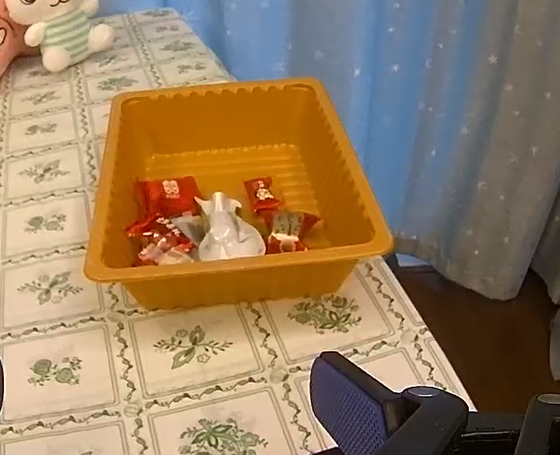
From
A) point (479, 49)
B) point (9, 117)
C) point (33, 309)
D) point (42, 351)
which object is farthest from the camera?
point (479, 49)

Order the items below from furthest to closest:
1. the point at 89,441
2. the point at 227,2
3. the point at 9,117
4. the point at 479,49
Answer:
1. the point at 479,49
2. the point at 227,2
3. the point at 9,117
4. the point at 89,441

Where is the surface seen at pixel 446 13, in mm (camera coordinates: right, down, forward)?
(344, -415, 1101)

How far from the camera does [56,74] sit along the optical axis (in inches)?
29.94

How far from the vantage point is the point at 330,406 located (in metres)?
0.120

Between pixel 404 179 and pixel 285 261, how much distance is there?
1.029 metres

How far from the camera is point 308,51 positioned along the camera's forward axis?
3.607 feet

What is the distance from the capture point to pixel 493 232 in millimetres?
1367

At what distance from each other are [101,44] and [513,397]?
44.69 inches

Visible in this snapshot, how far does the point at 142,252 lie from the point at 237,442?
163 millimetres

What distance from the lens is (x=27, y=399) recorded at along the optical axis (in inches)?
14.72

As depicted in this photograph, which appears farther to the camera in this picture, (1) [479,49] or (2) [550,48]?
(1) [479,49]

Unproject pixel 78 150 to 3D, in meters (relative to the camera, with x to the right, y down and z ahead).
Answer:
(-0.216, -0.084, 0.616)

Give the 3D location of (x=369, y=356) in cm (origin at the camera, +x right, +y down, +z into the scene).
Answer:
(6.6, 9.1, 41.8)

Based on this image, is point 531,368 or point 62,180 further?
point 531,368

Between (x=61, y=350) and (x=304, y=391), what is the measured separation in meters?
0.178

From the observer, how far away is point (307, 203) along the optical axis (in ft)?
1.813

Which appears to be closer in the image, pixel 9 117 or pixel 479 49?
pixel 9 117

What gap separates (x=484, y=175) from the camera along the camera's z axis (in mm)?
1305

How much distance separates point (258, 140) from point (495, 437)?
543mm

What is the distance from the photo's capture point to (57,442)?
35.0 cm

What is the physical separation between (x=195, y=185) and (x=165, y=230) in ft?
0.294

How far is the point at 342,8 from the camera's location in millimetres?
1026
